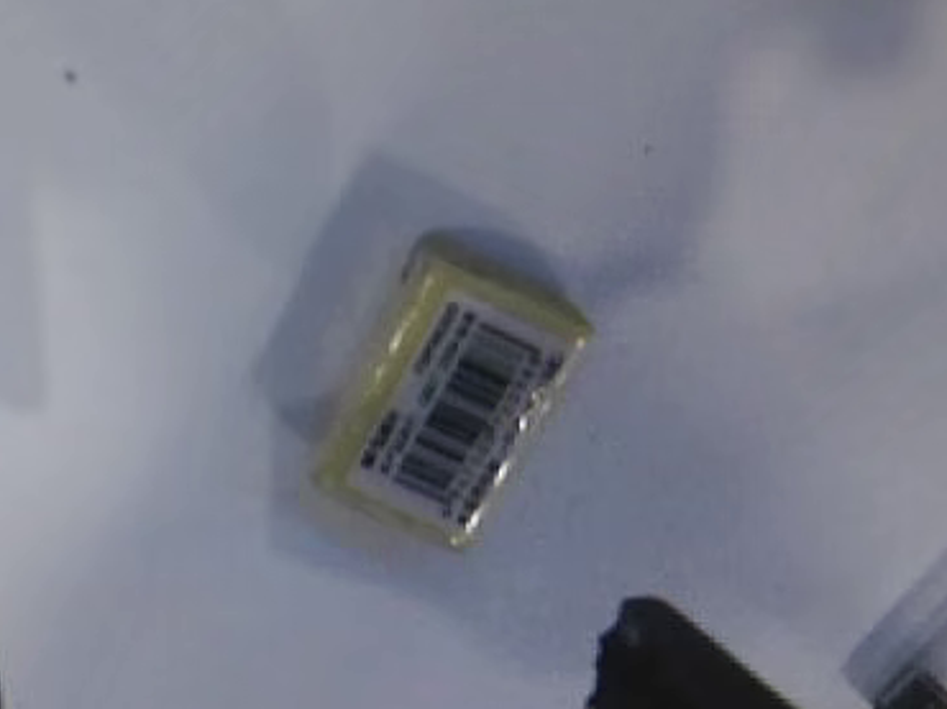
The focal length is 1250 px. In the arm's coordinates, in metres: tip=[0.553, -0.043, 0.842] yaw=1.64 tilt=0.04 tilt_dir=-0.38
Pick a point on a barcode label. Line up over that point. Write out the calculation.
Barcode label: at (454, 421)
Spot straight below the gripper: (291, 422)
Error right in the image ≈ 0.019 m
Error up in the image ≈ 0.007 m
Image right, in the arm's axes = (cos(yaw), sin(yaw)) = (cos(1.64), sin(1.64)) = (-0.069, 0.998)
Image up, in the arm's axes = (-sin(yaw), cos(yaw)) = (-0.998, -0.069)
Move = error right × image right + error up × image up = 0.019 × (-0.069, 0.998) + 0.007 × (-0.998, -0.069) = (-0.008, 0.018) m
New position = tip + move = (0.553, -0.043) + (-0.008, 0.018) = (0.545, -0.025) m
Distance to move = √((-0.008)² + 0.018²) = 0.01970 m
Lined up before the move (within 0.02 m)? 0.01970 < 0.02, so yes
